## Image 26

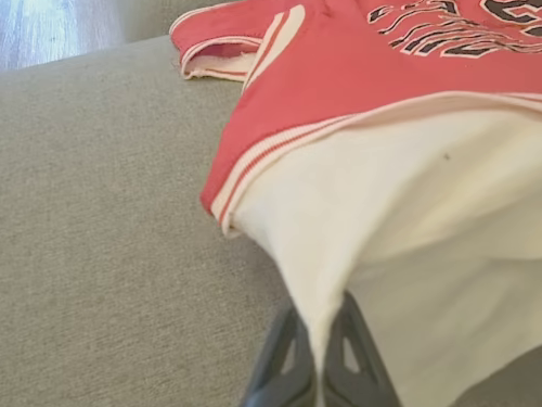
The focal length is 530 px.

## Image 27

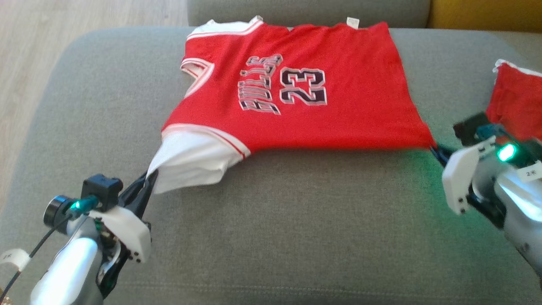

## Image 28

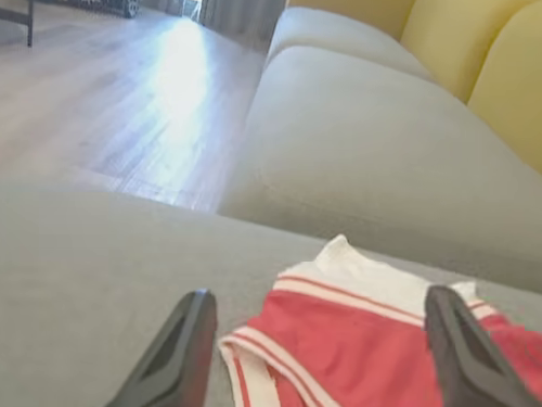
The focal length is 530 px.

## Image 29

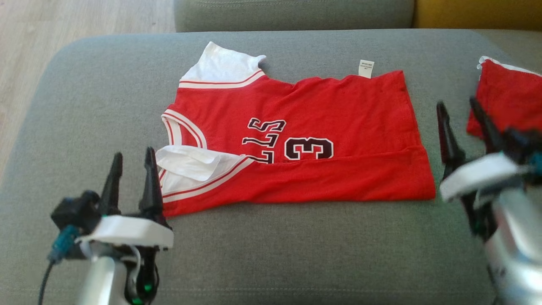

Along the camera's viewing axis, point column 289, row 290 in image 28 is 13.4 inches out.
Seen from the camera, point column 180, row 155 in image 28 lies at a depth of 60.9 inches.
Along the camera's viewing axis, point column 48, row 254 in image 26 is 9.4 inches out.
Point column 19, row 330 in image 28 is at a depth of 11.1 inches.
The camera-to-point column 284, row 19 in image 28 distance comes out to 93.4 inches.
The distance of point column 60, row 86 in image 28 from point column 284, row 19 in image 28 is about 40.1 inches.
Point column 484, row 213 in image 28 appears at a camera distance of 26.7 inches.
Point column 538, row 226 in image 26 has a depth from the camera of 5.3 inches.
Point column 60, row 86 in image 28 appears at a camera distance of 71.3 inches.
